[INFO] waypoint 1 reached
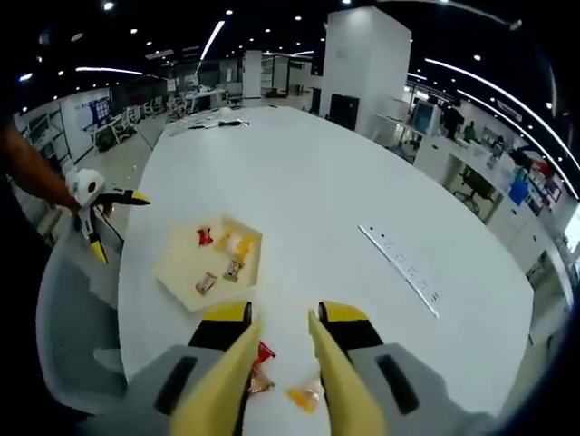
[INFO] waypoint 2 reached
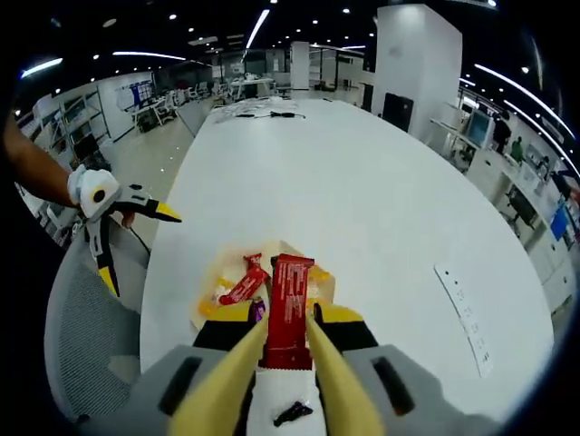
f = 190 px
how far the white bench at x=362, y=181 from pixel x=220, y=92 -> 652.9 cm
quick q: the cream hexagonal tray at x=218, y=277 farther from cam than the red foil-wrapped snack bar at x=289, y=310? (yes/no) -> yes
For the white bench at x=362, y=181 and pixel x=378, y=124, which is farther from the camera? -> pixel x=378, y=124
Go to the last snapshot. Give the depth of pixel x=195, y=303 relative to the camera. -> 27.0 cm
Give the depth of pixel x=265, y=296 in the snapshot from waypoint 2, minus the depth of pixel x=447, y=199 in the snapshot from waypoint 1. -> -30.5 cm
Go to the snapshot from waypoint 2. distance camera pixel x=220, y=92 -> 497.5 cm
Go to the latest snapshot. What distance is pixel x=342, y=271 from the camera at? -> 31.6 cm
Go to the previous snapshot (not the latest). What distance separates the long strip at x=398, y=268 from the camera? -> 35.6 cm
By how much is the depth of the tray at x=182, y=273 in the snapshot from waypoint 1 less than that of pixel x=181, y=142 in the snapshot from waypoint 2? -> 282.3 cm
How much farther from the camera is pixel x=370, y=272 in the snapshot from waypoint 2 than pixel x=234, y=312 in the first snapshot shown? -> 22.3 cm
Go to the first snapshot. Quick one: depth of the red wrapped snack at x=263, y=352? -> 22.3 cm
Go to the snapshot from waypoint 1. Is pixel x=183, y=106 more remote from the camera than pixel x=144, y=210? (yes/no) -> yes
